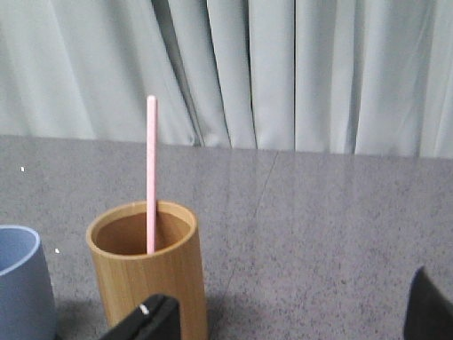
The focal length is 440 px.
**I'm trying to aim at the pink chopstick @ (151,102) — tell me the sideways and up/down shift. In centimeters, please. Digits only. Use signs: + is left and down.**
11.3, -2.1

**What's the distance from the claw tips to the cup @ (131,274), in centimeters? Digits only.**
22.2

**how much further does the gripper need to advance to be level with the pink chopstick @ (151,102)
In centimeters, please. Digits only.**
27.4

